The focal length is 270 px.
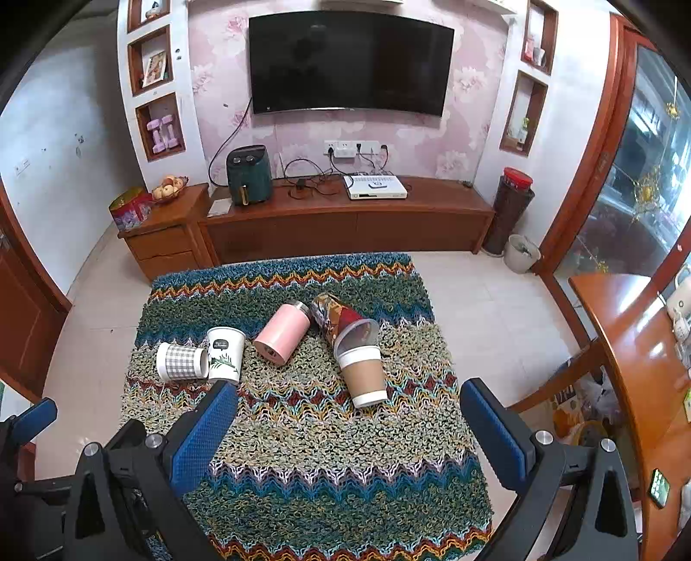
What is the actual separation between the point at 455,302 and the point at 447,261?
0.34 meters

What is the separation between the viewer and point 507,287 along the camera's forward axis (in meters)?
1.52

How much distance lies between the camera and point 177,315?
0.50m

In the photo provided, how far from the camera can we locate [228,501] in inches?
11.68

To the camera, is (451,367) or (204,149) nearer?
(451,367)

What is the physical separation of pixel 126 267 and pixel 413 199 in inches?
83.23

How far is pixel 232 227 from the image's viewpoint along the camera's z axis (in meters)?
1.31

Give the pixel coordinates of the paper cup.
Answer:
[365, 370]

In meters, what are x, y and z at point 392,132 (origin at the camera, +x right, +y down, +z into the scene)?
(0.259, -1.045, 1.365)

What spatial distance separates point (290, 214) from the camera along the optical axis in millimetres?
1305

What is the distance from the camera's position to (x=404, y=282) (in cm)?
58.8

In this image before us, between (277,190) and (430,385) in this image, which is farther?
(277,190)

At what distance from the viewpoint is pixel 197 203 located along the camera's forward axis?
1189 mm

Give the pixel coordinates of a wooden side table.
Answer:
(638,359)

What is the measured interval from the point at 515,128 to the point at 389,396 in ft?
6.24

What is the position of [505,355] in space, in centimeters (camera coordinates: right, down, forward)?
(82.1, 27.4, 121.3)

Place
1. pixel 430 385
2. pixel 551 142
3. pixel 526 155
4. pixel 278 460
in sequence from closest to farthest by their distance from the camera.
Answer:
pixel 278 460 < pixel 430 385 < pixel 551 142 < pixel 526 155

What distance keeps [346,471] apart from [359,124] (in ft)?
5.33

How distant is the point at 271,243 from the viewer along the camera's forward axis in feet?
4.73
